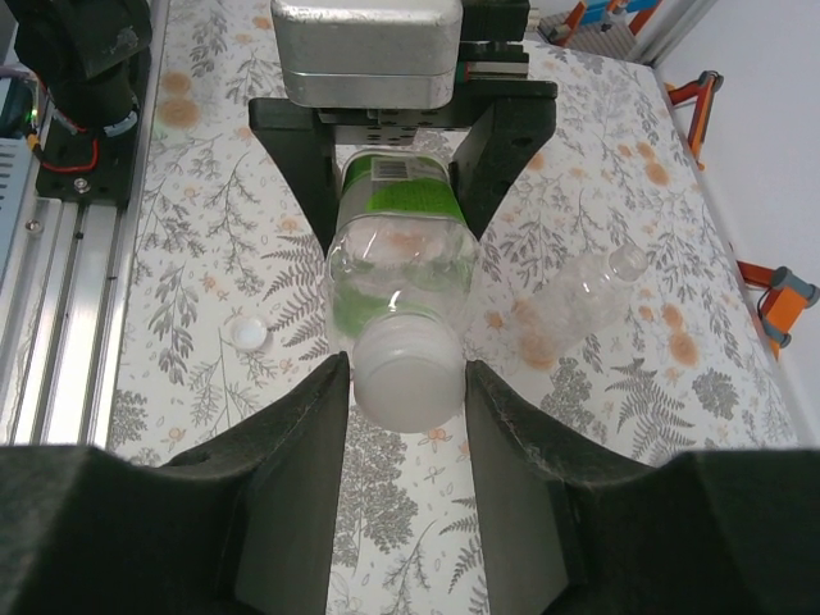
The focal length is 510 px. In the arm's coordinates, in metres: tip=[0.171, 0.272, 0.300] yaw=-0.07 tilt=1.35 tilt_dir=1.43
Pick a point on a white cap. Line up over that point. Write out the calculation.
White cap: at (408, 358)
Spot straight below the gripper: (406, 370)
Gap right in the image ≈ -0.003 m
Gap up in the image ≈ 0.000 m
Image right, in the arm's axes = (cos(yaw), sin(yaw)) = (cos(-0.07), sin(-0.07)) = (0.998, -0.070)
Image up, in the arm's axes = (-sin(yaw), cos(yaw)) = (0.070, 0.998)
Move = gap right * image right + gap up * image up = -0.003 * (0.998, -0.070) + 0.000 * (0.070, 0.998) = (-0.003, 0.000) m
Goal = tip + move = (0.171, 0.272) + (-0.003, 0.000) = (0.168, 0.272) m
Distance to move = sqrt((-0.003)^2 + 0.000^2) = 0.003 m
Lined up already (within 0.02 m)? 0.003 < 0.02, so yes
